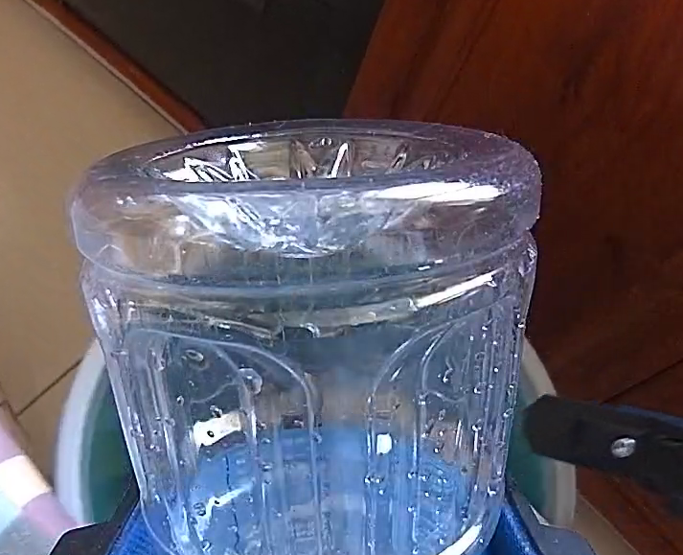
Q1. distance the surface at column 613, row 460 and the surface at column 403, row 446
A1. Somewhere around 9.6 centimeters.

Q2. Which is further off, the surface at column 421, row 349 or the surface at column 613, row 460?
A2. Looks like the surface at column 613, row 460.

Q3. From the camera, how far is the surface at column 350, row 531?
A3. Roughly 7.8 centimeters.

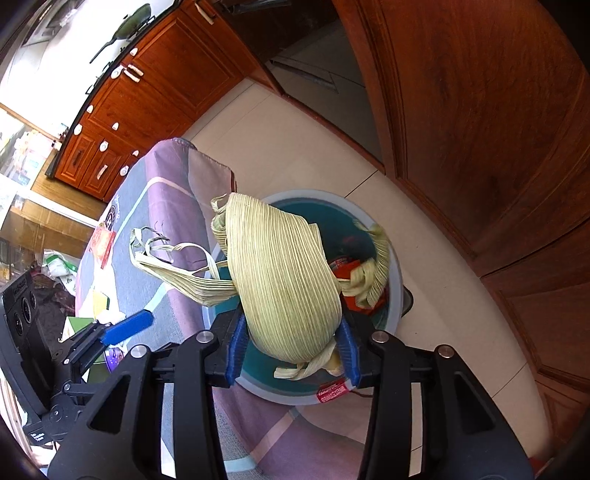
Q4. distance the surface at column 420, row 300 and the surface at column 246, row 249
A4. Somewhere around 57.6 centimeters.

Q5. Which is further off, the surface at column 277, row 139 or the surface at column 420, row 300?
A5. Looks like the surface at column 277, row 139.

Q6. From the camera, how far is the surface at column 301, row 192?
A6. Roughly 24.9 centimeters.

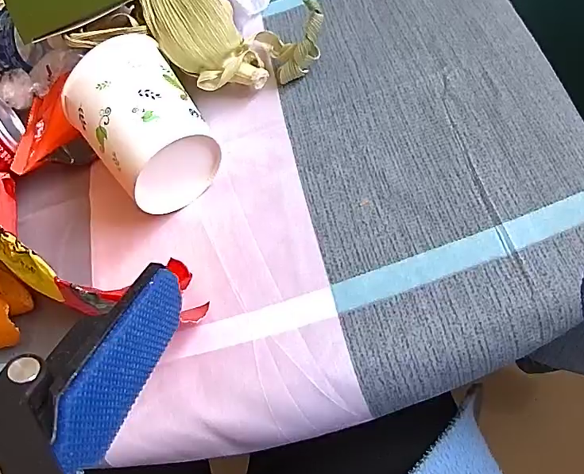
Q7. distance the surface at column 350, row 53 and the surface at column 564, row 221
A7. Somewhere around 16.0 centimeters.

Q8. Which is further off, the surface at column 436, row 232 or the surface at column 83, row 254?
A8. Looks like the surface at column 83, row 254.

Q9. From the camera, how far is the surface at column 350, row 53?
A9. Roughly 27.8 centimeters.

